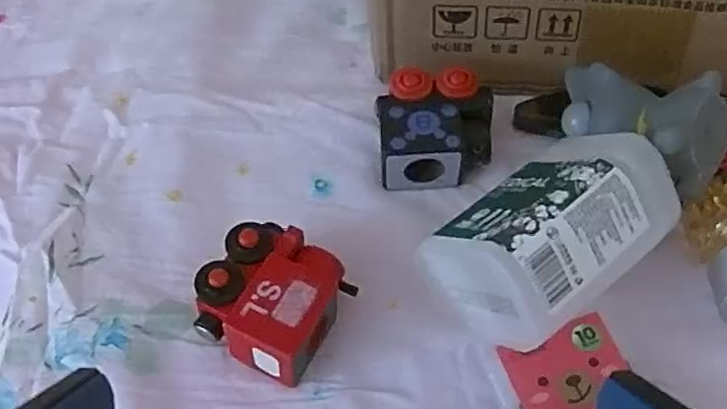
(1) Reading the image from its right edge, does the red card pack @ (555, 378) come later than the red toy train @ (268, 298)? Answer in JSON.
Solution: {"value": "no"}
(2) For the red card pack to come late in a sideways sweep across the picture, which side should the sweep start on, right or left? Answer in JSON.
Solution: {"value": "left"}
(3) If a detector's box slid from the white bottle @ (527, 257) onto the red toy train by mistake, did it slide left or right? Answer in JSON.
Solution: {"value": "left"}
